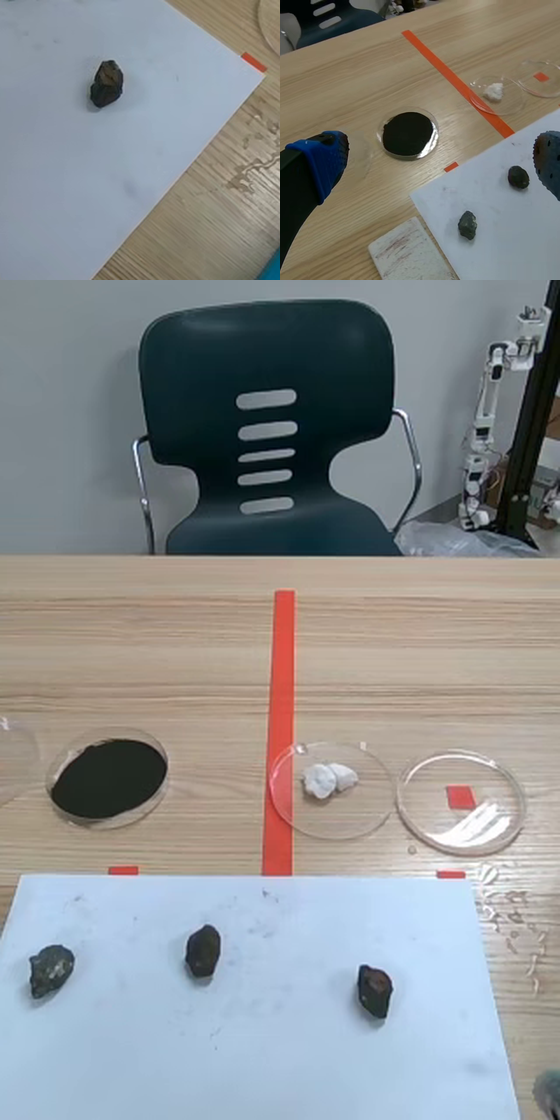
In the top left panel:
In this picture, how far from the camera is the surface at [204, 26] in millimeters?
=> 325 mm
What depth does the camera see the white paper near [20, 55] at in millimeters?
=> 310 mm
Is the surface at [85, 169] nearer than 200 mm to the camera or not? Return a boolean.
=> false
